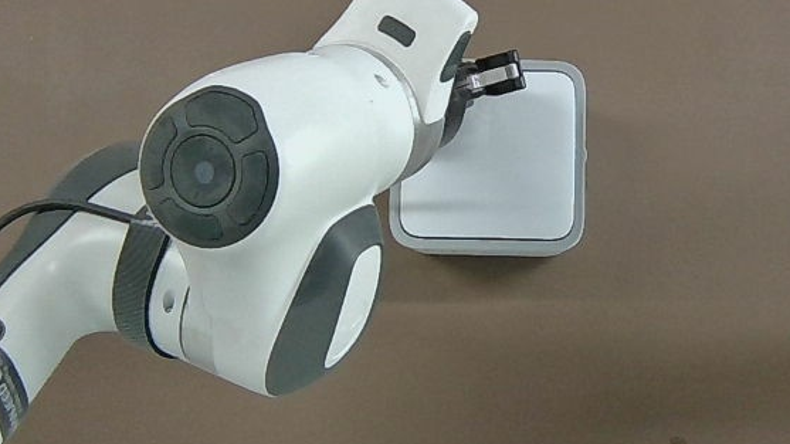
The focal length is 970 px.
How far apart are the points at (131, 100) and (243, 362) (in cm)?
47.9
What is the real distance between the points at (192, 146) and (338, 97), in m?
0.075
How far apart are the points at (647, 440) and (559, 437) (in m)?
0.078
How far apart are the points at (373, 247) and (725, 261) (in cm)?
44.6
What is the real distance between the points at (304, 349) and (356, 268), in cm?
4.8
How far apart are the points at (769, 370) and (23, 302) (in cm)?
61.4
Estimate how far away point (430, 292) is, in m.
0.863
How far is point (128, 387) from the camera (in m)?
0.850
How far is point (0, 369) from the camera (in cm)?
45.9
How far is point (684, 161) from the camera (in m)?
0.885
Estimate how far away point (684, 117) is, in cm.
88.8
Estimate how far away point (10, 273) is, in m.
0.486
